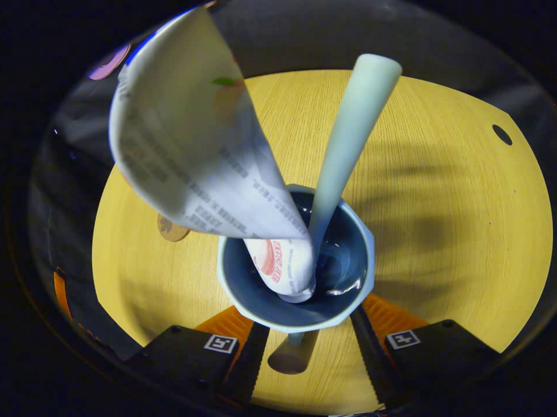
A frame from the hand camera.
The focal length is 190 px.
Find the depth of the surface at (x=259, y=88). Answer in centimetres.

29.9 cm

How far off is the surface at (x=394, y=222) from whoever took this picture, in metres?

0.161 m

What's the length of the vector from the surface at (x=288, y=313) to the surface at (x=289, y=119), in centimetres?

26.4 cm

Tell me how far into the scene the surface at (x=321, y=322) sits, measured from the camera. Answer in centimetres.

7.0 cm

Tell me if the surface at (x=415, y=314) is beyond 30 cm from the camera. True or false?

false

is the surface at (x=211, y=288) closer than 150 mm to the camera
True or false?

false

